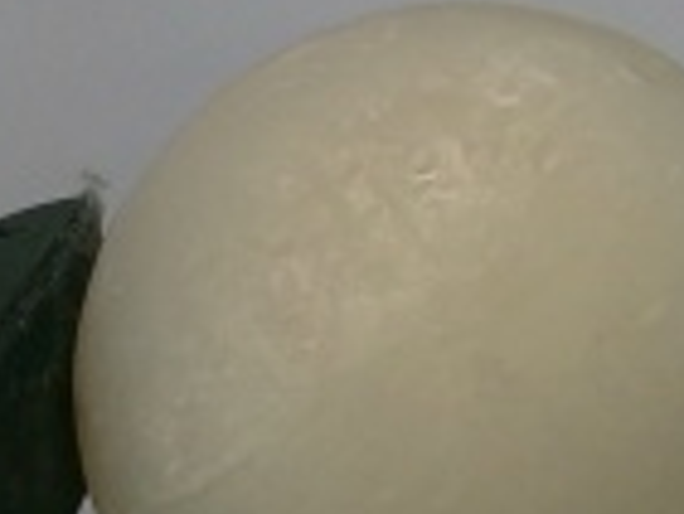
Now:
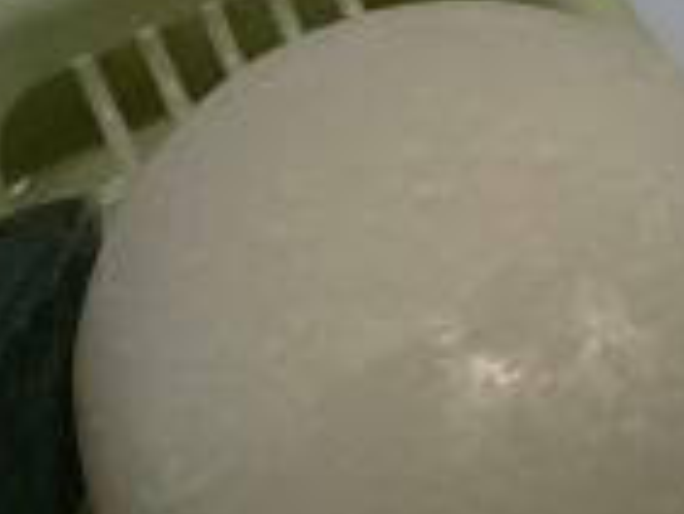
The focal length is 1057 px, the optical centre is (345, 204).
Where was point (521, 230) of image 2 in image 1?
moved
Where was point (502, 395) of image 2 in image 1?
moved
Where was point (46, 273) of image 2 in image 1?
on the gripper
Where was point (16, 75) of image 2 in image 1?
out of view
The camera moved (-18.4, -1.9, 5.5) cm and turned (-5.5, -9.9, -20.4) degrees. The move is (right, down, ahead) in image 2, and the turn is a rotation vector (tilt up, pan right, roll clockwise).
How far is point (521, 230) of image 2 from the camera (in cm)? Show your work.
Same point in image 1: it moved, so can't triangulate
Depth ≈ 7.5 cm
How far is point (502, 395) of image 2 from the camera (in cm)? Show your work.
Same point in image 1: it moved, so can't triangulate
Depth ≈ 7.1 cm
